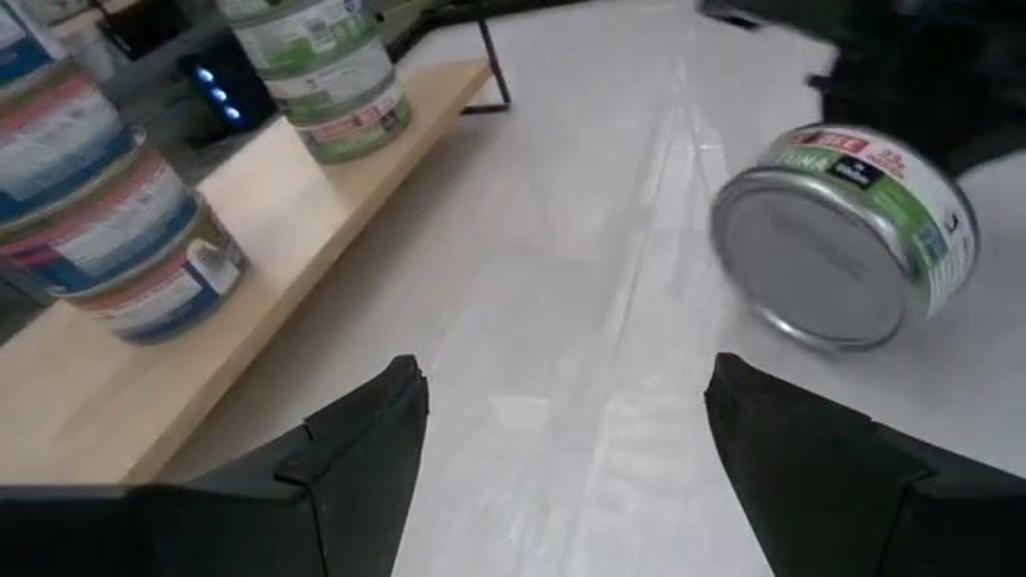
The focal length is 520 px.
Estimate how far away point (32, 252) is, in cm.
23.2
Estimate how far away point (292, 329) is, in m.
0.335
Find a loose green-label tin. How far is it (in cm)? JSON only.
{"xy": [847, 236], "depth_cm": 17.4}
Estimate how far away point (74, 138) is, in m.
0.223
